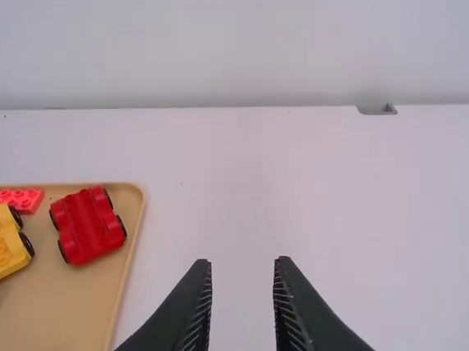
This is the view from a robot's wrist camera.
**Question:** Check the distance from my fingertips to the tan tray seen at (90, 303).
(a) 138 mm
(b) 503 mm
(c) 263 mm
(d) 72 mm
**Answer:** c

